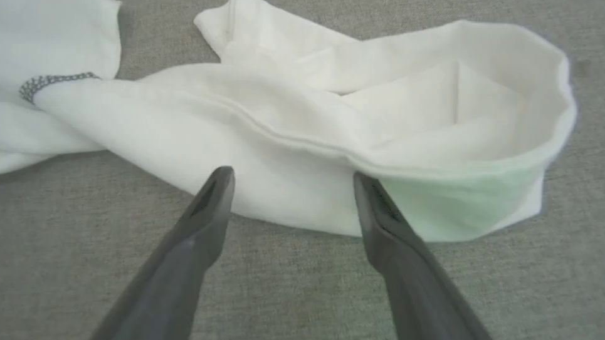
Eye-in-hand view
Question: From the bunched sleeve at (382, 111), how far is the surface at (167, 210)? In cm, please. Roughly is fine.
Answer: 10 centimetres

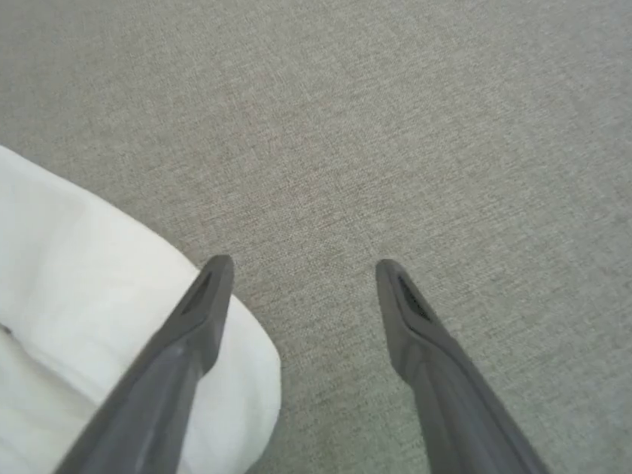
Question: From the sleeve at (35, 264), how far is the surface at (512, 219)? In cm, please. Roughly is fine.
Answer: 18 centimetres

